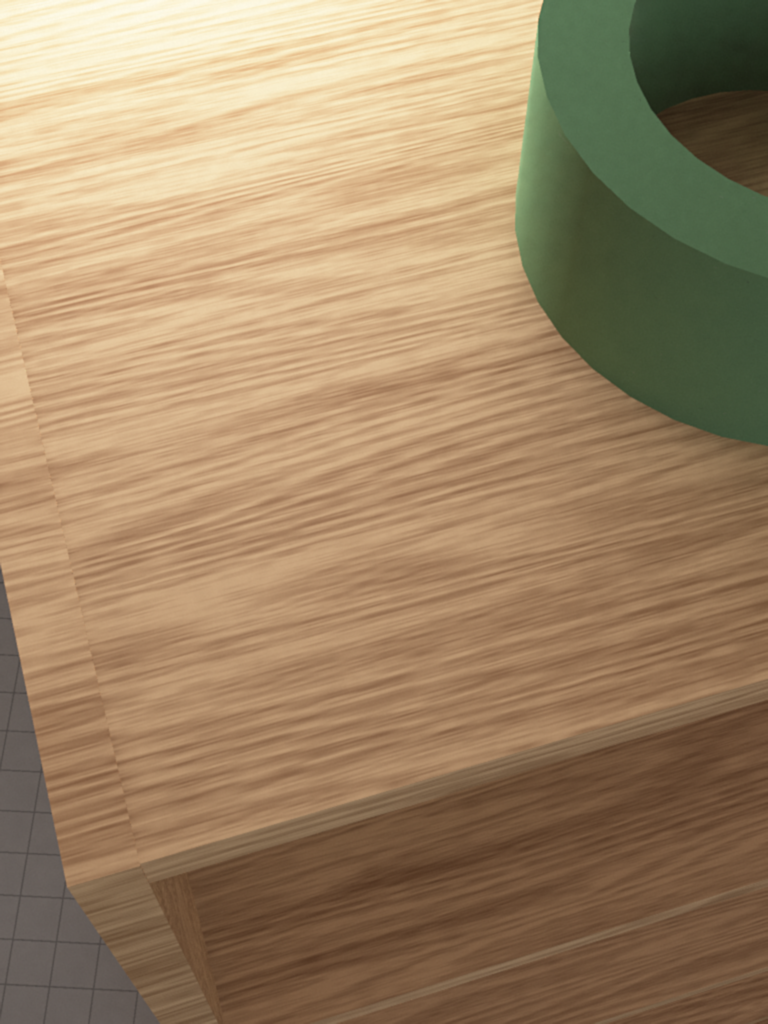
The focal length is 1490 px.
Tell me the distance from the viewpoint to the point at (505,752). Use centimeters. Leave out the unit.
25.5

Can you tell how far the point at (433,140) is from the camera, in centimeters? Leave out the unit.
32.2

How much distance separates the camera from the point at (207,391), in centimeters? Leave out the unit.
29.0

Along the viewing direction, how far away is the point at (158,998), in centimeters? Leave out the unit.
32.8

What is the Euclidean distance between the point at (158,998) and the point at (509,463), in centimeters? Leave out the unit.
14.5

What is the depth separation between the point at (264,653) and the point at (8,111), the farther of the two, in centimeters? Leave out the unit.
6.1

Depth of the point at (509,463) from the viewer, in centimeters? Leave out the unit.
28.3

